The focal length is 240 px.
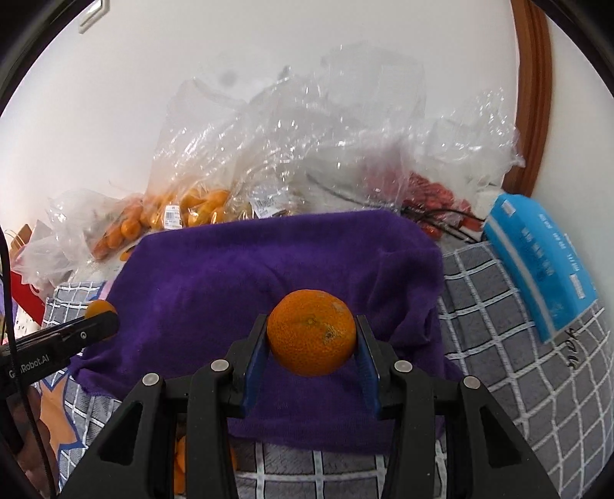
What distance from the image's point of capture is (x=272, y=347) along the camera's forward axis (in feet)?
0.324

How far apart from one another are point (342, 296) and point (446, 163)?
9.61 inches

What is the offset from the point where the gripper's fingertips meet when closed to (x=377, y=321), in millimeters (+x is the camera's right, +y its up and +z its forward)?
(52, -12, 54)

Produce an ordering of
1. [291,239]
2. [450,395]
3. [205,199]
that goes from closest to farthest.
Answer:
[450,395]
[291,239]
[205,199]

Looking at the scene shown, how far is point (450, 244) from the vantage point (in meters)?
0.231

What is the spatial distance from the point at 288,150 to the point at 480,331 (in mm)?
266

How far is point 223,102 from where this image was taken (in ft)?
0.765

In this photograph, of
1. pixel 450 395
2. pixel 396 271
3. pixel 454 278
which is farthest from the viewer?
pixel 454 278

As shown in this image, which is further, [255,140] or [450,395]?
[255,140]

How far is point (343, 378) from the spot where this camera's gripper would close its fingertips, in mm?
61

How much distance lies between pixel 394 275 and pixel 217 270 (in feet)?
0.612

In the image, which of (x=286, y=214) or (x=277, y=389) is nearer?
(x=277, y=389)

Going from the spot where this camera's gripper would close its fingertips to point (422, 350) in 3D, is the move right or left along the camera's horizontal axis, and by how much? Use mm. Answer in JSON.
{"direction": "right", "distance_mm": 75}

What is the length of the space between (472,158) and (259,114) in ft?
0.992

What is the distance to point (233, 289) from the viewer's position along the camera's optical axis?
230 millimetres

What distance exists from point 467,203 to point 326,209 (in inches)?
7.68

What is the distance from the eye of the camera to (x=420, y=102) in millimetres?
161

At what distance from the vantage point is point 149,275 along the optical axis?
24.6 centimetres

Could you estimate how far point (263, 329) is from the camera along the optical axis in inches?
4.01

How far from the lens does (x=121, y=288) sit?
0.216 meters

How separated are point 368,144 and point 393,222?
81 millimetres

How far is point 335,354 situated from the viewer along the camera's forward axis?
9.3cm

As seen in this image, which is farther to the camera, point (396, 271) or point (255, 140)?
point (255, 140)

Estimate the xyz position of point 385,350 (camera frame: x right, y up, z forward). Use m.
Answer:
(0.029, -0.035, 0.086)

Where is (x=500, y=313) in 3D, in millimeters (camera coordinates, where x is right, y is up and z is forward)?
(175, -49, 164)

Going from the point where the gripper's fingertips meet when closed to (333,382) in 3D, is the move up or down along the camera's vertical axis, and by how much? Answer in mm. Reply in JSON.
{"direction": "down", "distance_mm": 52}

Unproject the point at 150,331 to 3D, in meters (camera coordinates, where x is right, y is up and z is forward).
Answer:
(-0.172, -0.075, 0.201)
